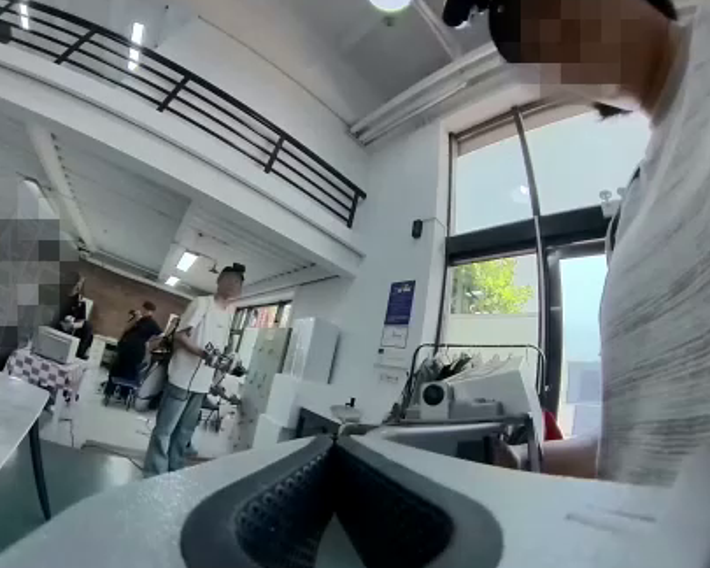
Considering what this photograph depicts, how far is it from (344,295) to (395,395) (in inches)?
57.95

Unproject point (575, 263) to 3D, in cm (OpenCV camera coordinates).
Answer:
(190.0, -20.6, 194.6)

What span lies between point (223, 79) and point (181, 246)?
2589 millimetres

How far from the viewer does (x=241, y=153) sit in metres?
2.571

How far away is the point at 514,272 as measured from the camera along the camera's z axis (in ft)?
7.697

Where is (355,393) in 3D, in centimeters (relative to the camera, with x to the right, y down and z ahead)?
(1.0, 111.2, 253.8)

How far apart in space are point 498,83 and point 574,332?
3093 millimetres

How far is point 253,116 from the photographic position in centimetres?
278.5

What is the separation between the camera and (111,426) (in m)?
2.206

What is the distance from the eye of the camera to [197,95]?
2.325 m

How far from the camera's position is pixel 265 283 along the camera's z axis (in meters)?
4.839

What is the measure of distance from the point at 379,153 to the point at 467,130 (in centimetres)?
139.4

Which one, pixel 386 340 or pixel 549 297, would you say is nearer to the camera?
pixel 549 297

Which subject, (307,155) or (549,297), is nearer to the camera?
(549,297)

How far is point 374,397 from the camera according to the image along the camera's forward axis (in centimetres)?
236.3

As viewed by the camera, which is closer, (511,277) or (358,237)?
(511,277)

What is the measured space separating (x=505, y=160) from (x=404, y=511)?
143.65 inches

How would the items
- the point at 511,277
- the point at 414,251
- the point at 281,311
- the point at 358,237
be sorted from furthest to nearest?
1. the point at 281,311
2. the point at 358,237
3. the point at 414,251
4. the point at 511,277

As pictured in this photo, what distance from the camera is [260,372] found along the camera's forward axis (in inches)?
126.64

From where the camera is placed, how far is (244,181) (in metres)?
2.415

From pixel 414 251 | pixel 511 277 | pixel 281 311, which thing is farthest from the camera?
pixel 281 311

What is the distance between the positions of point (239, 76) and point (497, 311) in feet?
13.368

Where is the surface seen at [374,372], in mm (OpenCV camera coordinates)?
(197, 865, 2492)
